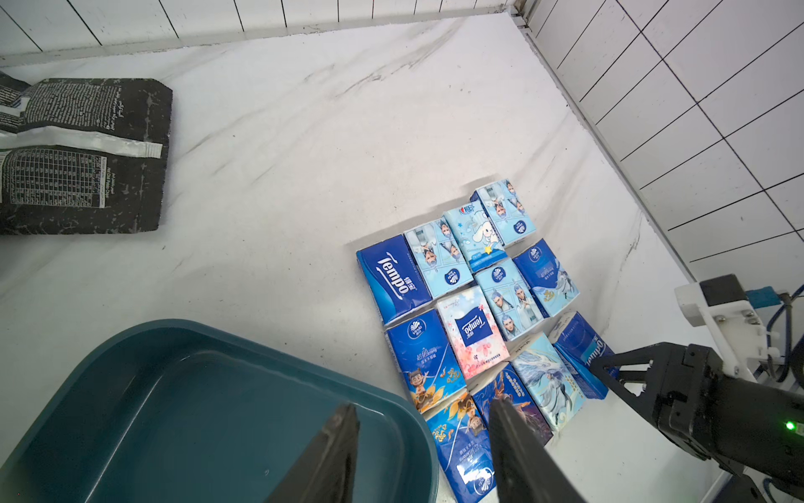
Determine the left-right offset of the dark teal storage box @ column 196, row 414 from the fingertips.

17.5 centimeters left

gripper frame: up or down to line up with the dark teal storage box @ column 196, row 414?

Down

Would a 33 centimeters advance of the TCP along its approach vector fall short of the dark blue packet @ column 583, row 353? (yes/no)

No

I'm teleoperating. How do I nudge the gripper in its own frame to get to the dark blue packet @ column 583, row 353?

17.3 centimeters right, 13.2 centimeters down and 15.5 centimeters forward

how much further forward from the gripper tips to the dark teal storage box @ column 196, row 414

8.4 centimeters

